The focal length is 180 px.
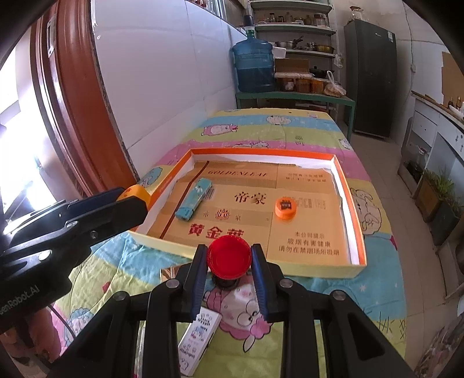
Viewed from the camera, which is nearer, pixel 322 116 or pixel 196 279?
pixel 196 279

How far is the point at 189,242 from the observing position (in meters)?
0.228

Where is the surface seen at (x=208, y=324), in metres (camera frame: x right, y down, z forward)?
(-0.021, 0.116, 0.142)

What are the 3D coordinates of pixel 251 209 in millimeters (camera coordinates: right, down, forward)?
(31, 8, 253)

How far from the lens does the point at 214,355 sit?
12.4 cm

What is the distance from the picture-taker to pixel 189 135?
0.531 meters

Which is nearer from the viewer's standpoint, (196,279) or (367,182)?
(196,279)

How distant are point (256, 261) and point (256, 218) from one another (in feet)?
0.479

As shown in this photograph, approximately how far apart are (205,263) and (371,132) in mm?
2407

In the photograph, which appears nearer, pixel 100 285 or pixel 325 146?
pixel 100 285

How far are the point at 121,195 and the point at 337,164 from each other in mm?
316

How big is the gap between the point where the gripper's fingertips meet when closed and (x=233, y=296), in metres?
0.074

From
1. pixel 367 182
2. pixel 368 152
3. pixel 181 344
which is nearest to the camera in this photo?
pixel 181 344

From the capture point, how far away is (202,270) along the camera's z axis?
0.096 m

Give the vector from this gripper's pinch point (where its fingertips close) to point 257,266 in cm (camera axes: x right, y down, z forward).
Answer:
(1.4, -0.2, -3.6)

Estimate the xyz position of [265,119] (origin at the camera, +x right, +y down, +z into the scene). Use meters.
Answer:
(0.125, -0.293, 0.564)

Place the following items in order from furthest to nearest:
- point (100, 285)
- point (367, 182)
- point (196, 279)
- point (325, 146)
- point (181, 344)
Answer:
1. point (325, 146)
2. point (367, 182)
3. point (100, 285)
4. point (181, 344)
5. point (196, 279)

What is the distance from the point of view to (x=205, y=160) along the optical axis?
1.231ft

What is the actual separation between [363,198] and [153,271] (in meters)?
0.340

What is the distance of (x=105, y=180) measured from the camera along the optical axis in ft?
0.971

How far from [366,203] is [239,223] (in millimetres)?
214

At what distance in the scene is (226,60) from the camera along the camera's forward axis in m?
0.806

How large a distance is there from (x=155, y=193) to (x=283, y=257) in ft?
0.703

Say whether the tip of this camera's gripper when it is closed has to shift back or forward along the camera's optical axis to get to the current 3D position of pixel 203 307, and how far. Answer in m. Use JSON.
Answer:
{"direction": "forward", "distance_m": 0.035}

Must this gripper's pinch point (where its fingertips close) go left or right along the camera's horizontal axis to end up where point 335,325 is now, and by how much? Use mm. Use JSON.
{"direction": "right", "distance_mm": 40}

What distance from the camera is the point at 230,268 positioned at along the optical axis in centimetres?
11.0

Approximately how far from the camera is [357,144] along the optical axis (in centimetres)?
142.0
